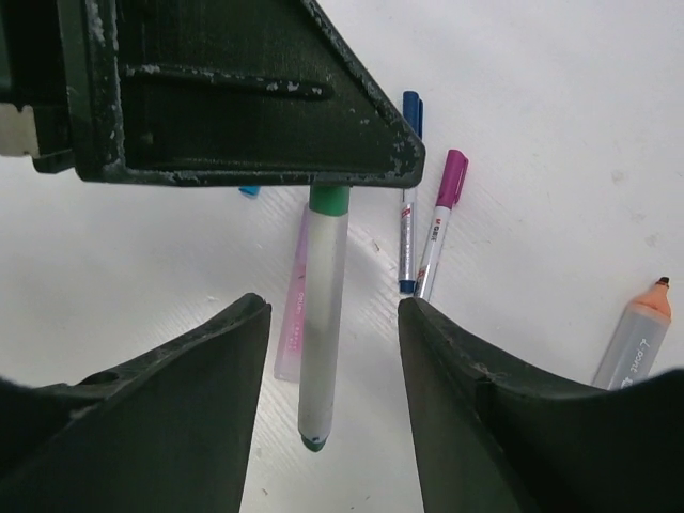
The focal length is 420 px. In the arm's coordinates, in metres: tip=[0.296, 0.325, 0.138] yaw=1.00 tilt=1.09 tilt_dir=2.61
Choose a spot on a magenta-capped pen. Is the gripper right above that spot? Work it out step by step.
Magenta-capped pen: at (456, 162)
Spot straight below the gripper: (332, 305)
Offset right in the picture ≈ 0.073 m
Offset up in the picture ≈ 0.105 m
Picture right, in the arm's axes = (cos(yaw), sin(yaw)) = (cos(1.00), sin(1.00)) = (0.540, 0.841)
Picture up, in the arm's axes = (-sin(yaw), cos(yaw)) = (-0.841, 0.540)
Move = offset right · picture right + offset up · picture up = 0.073 · (0.540, 0.841) + 0.105 · (-0.841, 0.540) = (-0.049, 0.118) m
New position = tip + move = (0.296, 0.325) + (-0.049, 0.118) = (0.247, 0.443) m
Distance to move = √((-0.049)² + 0.118²) = 0.128 m
Lined up (within 0.02 m)? 0.128 ≥ 0.02, so no
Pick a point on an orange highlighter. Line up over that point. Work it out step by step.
Orange highlighter: at (647, 317)
Spot straight below the gripper: (332, 305)
Offset right in the picture ≈ 0.181 m
Offset up in the picture ≈ 0.003 m
Picture right, in the arm's axes = (cos(yaw), sin(yaw)) = (cos(1.00), sin(1.00)) = (0.540, 0.841)
Picture up, in the arm's axes = (-sin(yaw), cos(yaw)) = (-0.841, 0.540)
Move = offset right · picture right + offset up · picture up = 0.181 · (0.540, 0.841) + 0.003 · (-0.841, 0.540) = (0.095, 0.154) m
New position = tip + move = (0.296, 0.325) + (0.095, 0.154) = (0.391, 0.479) m
Distance to move = √(0.095² + 0.154²) = 0.181 m
Lined up already (within 0.02 m)? 0.181 ≥ 0.02, so no
